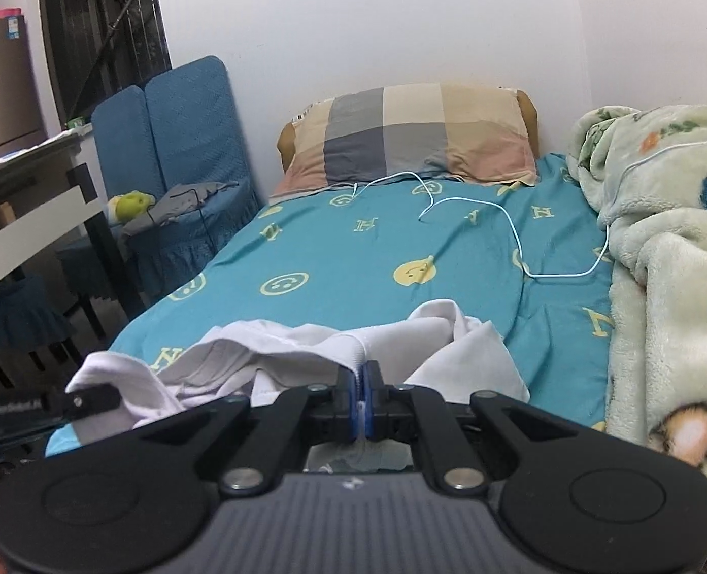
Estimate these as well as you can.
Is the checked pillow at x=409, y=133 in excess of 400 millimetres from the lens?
yes
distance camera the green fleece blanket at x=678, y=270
188 millimetres
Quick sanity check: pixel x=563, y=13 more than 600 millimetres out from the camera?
yes
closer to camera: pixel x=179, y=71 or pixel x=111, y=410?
pixel x=111, y=410
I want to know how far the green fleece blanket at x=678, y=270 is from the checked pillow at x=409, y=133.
865 millimetres
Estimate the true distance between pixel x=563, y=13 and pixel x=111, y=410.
1488 millimetres
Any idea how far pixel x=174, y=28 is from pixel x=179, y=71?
216 millimetres
